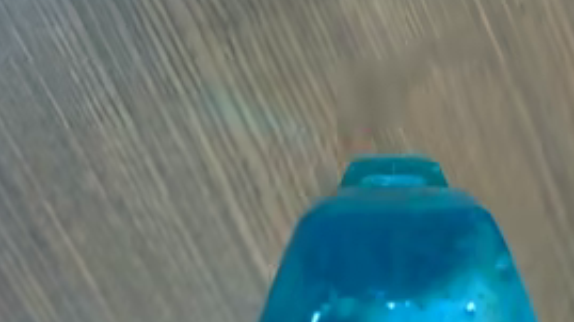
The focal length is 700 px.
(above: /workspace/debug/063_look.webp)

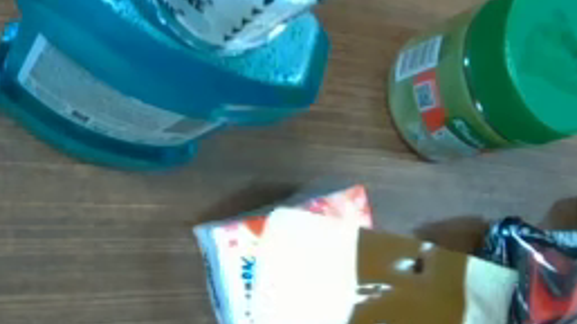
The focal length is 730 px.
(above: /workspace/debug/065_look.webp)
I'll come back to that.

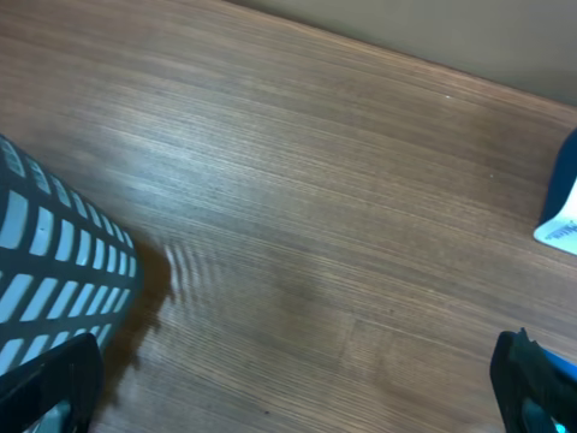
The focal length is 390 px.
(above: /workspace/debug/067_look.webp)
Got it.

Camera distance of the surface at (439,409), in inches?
13.2 in
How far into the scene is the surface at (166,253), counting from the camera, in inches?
15.2 in
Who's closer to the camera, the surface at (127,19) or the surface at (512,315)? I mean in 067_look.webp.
The surface at (512,315)
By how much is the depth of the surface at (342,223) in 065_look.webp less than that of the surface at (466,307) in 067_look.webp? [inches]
2.1 in
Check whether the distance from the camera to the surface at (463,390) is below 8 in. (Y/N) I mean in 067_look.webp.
N
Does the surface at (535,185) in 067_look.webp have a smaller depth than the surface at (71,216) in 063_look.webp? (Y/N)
N
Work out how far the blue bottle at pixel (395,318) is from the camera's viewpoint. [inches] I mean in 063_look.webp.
2.7 in
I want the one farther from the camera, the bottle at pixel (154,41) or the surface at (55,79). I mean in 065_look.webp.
The surface at (55,79)
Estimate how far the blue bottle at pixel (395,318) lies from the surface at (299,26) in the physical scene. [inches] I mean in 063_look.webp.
6.6 in
